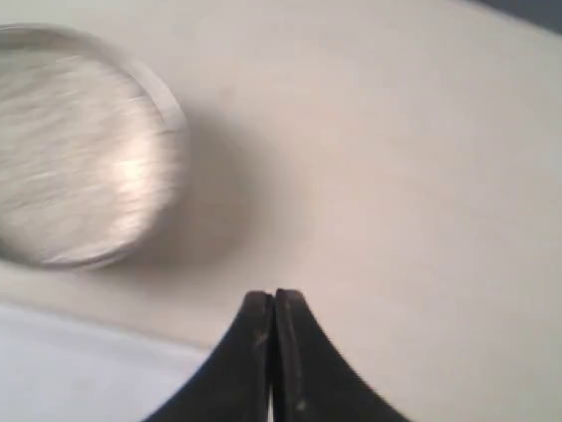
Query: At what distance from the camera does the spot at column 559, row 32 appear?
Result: Approx. 44.7 centimeters.
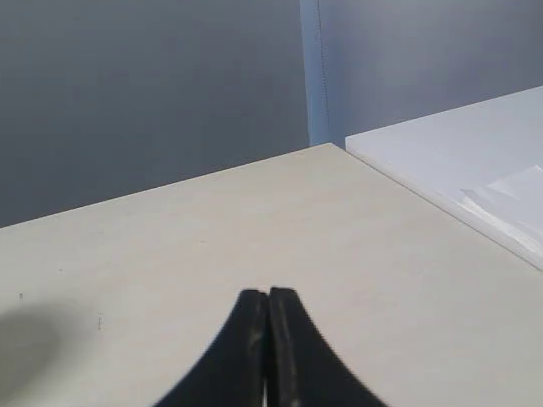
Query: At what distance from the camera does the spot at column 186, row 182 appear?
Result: Approx. 69.4 centimeters.
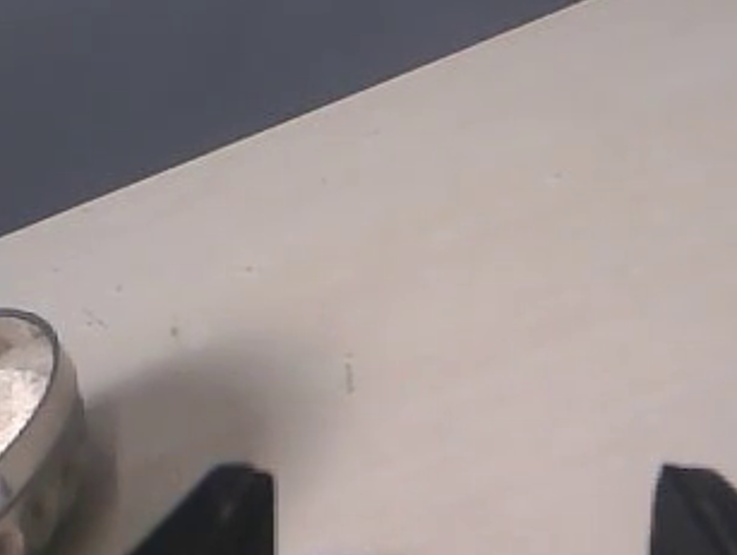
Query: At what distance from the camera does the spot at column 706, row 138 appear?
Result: Approx. 50.3 centimeters.
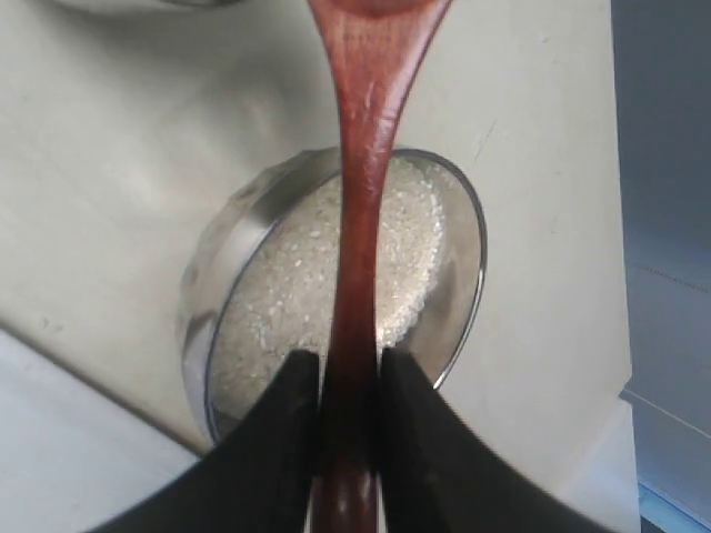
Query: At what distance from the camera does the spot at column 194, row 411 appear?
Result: Approx. 18.0 centimeters.
